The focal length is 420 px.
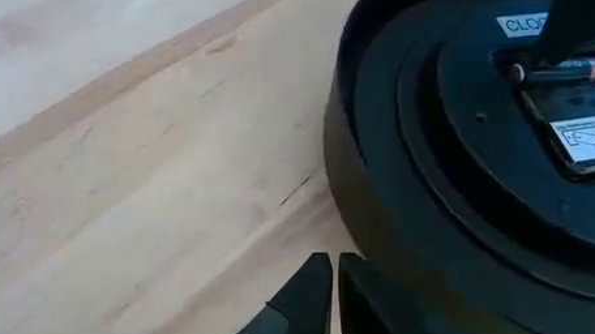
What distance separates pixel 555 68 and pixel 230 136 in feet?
0.455

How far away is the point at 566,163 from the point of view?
160mm

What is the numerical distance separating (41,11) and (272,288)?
7.22 inches

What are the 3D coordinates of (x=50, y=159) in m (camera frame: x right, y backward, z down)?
(-0.103, -0.172, -0.003)

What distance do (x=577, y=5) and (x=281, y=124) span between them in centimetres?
12.4

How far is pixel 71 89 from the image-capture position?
192 millimetres

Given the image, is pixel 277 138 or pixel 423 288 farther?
pixel 277 138

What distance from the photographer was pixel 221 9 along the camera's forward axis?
9.14 inches

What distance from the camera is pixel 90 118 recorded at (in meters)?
0.186

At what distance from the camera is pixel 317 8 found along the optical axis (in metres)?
0.244

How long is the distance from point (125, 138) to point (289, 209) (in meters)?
0.078

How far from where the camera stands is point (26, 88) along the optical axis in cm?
18.9

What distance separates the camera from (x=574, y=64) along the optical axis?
180mm

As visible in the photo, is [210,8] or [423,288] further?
[210,8]

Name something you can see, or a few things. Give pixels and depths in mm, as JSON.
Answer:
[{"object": "battery", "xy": [565, 73], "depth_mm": 178}]

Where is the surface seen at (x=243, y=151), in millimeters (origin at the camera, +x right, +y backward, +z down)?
(-24, -188, -6)

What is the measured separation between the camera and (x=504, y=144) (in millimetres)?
165
